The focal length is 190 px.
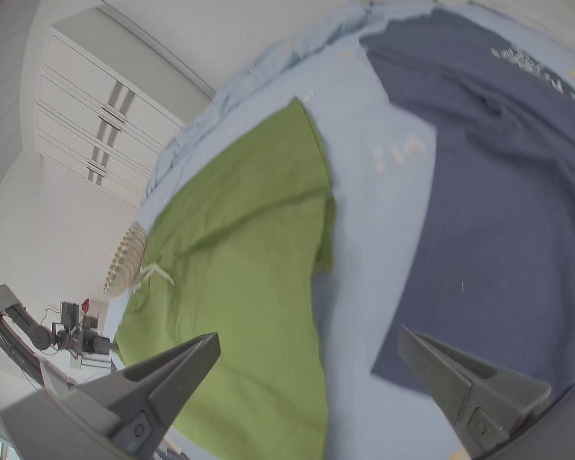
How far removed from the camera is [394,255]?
12.0 centimetres

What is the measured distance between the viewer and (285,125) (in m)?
0.30

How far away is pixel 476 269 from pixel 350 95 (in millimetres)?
275

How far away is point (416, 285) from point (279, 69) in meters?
0.70

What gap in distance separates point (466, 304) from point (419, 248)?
0.05m

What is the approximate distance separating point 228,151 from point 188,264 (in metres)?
0.25

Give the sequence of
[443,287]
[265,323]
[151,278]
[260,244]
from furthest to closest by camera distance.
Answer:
[151,278], [260,244], [265,323], [443,287]

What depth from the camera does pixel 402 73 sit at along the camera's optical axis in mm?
193

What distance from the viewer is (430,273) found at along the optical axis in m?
0.10

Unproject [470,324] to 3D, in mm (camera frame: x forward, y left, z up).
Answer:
(70, -99, -51)

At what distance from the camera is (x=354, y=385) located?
0.317 ft

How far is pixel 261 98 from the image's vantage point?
1.611ft

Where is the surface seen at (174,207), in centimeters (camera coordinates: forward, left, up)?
(44.8, 28.5, 5.8)

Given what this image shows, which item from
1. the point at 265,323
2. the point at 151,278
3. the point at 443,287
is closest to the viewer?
the point at 443,287

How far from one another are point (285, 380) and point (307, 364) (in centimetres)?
2.5

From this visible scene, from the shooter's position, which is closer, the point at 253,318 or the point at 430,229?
the point at 430,229

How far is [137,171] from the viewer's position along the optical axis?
5.234 ft

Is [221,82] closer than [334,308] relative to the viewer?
No

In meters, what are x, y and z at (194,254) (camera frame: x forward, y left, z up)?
(0.272, 0.140, -0.035)

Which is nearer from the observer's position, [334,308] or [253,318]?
[334,308]

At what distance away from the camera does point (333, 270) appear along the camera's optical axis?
0.14m

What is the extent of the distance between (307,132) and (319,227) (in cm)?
15.9

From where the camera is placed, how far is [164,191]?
2.455 feet
